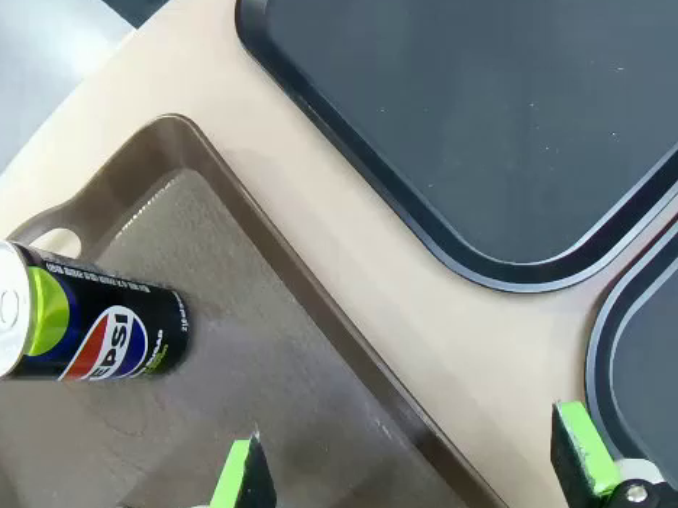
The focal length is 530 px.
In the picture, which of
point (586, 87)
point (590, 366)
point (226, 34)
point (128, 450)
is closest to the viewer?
point (590, 366)

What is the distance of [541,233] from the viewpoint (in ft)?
0.76

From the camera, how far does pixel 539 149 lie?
0.24 meters

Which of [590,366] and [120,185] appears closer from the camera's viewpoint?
[590,366]

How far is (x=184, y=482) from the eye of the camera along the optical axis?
0.839 ft

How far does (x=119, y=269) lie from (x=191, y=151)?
0.261 ft

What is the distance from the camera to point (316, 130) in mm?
270

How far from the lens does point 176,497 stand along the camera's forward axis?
0.839 ft

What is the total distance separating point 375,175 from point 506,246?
0.07 metres

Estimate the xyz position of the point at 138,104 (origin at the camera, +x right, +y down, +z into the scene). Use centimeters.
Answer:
(-12.6, -9.3, 30.3)

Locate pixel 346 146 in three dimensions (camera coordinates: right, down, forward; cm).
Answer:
(0.4, -5.4, 25.9)

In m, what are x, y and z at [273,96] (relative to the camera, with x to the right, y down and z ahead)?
(-0.037, -0.087, 0.280)

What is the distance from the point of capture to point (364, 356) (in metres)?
0.24

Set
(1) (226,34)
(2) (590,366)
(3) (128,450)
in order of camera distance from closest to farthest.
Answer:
1. (2) (590,366)
2. (3) (128,450)
3. (1) (226,34)

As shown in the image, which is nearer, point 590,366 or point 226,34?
point 590,366

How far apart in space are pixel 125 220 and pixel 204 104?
0.08 meters

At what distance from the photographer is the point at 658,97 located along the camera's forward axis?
0.23m

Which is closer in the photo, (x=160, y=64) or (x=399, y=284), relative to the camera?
(x=399, y=284)

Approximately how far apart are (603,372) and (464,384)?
0.07 m

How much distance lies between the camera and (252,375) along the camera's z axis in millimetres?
255

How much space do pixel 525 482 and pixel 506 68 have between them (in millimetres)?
205

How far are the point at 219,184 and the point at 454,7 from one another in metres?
0.16

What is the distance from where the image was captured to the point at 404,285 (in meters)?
0.25
